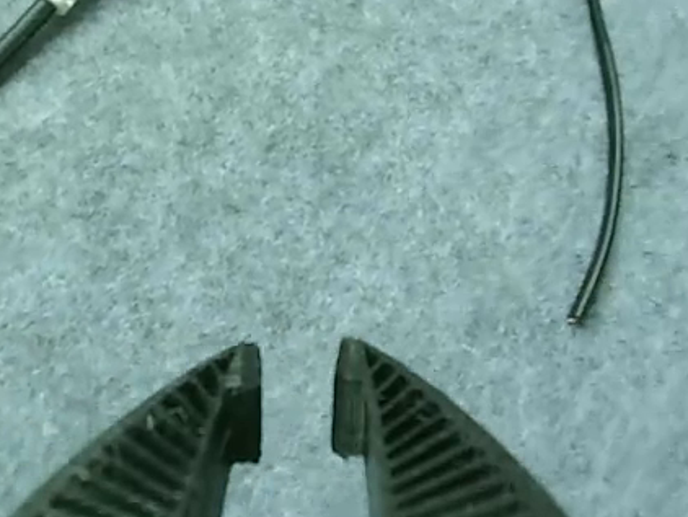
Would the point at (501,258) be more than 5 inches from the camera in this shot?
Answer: Yes.
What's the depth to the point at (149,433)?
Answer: 4.0 inches.
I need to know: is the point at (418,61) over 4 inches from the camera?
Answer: Yes.
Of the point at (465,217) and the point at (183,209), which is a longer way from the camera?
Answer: The point at (465,217).
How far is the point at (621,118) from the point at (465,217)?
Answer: 2.9 inches.
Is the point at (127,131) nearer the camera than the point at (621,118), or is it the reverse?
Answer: The point at (127,131).
